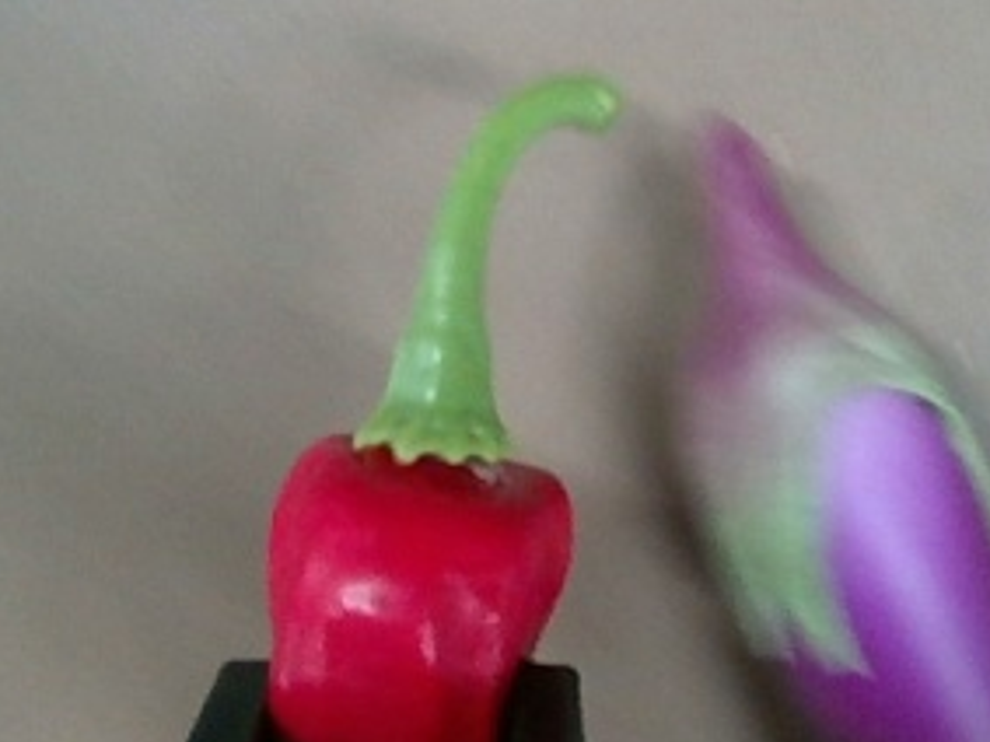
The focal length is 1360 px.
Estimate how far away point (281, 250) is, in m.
0.214
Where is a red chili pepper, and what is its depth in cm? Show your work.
Position in the image: (418, 547)
Opposite edges: (270, 574), (555, 604)
Span in the image = sqrt((555 - 270)^2 + (604 - 574)^2) = 287 px
Physical span ≈ 3.1 cm
Depth = focal length * physical span / span in the image = 1360 * 3.1 / 287 = 14.7 cm
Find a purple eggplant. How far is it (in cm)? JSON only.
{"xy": [844, 498], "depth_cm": 19.3}
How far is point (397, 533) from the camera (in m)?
0.140
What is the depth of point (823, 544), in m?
0.195
